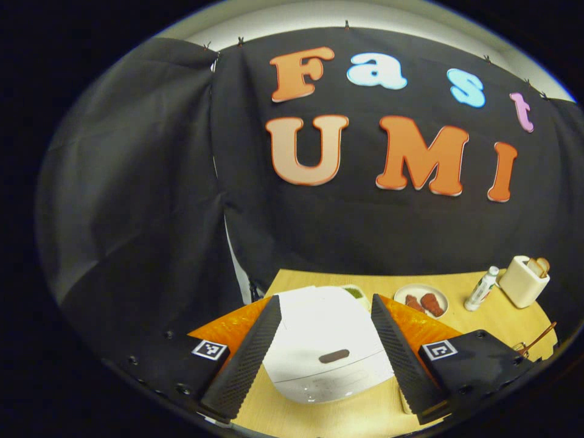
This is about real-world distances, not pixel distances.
(1) Measure the straight-line distance from point (191, 181) to point (407, 249).
Solution: ~92.7 centimetres
(2) If you stretched a string from point (446, 180) straight to point (245, 264), how long would it be?
Solution: Roughly 104.9 centimetres in a straight line.
(3) Measure how far point (437, 112) and point (310, 236) are from each other.
Solution: I'd say 73.1 centimetres.
(4) Camera-wise, point (310, 236) or point (170, 176), which is closer?
Solution: Point (170, 176) is nearer the lens.
(5) depth from camera for point (191, 181)
Solution: 71.4 centimetres from the camera.
(6) Check which of point (446, 180) and point (407, 249) is farther from the camera.
Solution: Point (407, 249).
(7) Given point (245, 264) and point (437, 112), return the one closer to the camera.
Solution: That's point (437, 112).
